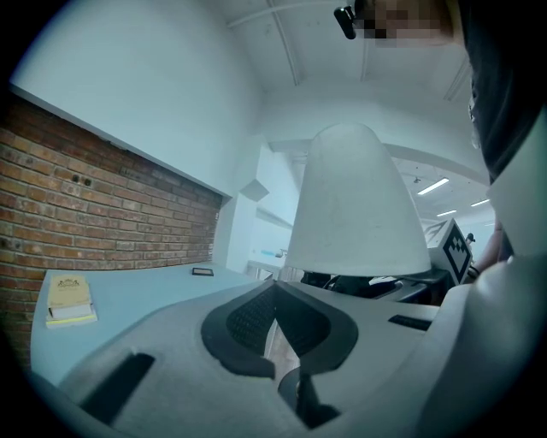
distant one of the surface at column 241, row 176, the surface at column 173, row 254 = The surface at column 241, row 176.
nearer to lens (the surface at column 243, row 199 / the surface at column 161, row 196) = The surface at column 161, row 196.
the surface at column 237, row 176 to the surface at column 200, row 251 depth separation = 0.19 metres.
